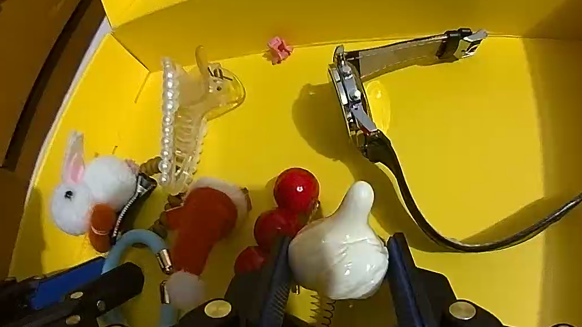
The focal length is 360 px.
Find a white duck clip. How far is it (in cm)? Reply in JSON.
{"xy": [338, 256], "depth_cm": 10.1}
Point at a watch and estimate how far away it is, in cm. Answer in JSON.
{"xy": [351, 66], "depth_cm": 13.2}
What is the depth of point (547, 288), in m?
0.107
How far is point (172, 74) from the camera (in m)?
0.187
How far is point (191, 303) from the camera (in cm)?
10.1
